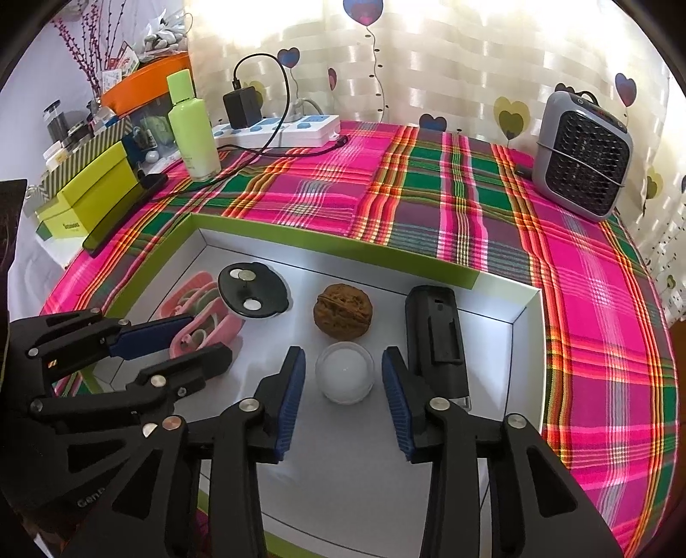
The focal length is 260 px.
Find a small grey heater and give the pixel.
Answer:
(583, 155)

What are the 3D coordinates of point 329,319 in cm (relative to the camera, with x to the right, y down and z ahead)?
(-0.6, 1.5, 13.0)

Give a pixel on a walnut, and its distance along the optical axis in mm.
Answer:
[342, 311], 128 mm

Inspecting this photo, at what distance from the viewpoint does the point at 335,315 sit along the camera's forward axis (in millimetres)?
129

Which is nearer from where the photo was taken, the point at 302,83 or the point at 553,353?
the point at 553,353

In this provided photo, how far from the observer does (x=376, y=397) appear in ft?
0.398

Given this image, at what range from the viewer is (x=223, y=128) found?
1.186 feet

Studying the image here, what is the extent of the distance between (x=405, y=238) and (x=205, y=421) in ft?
0.555

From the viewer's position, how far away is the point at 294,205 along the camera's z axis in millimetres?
223

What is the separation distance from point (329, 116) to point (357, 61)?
12.3cm

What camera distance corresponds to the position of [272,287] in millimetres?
153

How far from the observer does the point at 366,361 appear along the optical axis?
11.5cm

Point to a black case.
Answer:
[435, 335]

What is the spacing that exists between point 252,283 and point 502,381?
151 mm

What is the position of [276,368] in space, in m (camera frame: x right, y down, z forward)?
(-0.035, 0.043, 0.135)

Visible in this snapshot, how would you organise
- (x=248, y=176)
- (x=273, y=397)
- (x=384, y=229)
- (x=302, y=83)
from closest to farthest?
1. (x=273, y=397)
2. (x=384, y=229)
3. (x=248, y=176)
4. (x=302, y=83)

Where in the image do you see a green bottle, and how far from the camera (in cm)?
[193, 129], 23.5 cm

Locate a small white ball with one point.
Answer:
(344, 372)

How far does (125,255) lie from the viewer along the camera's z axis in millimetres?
216

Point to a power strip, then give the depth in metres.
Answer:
(279, 129), 0.309 metres

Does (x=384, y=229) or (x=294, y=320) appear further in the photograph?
(x=384, y=229)

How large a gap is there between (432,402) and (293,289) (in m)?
0.112

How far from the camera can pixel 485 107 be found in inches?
12.09
